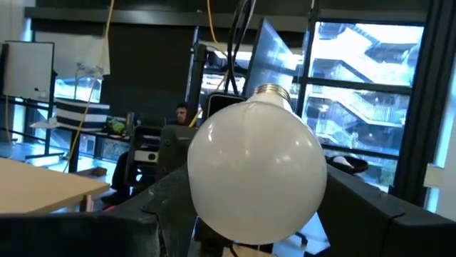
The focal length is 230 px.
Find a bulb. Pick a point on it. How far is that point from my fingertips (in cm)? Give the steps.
Where the fingertips would meet: pixel (251, 171), depth ≈ 11.0 cm
Bulb: pixel (257, 163), depth ≈ 8.0 cm
Forward = object depth - fingertip depth = 8.0 - 11.0 = -3.0 cm
Right of the fingertips ≈ 0.0 cm
Down from the fingertips ≈ -0.8 cm
Distance = √(forward² + right² + down²) = √((-3.0)² + 0.0² + (-0.8)²) = 3.1 cm
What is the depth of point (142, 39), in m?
3.197
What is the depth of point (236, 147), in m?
0.082
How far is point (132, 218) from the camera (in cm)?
5.4
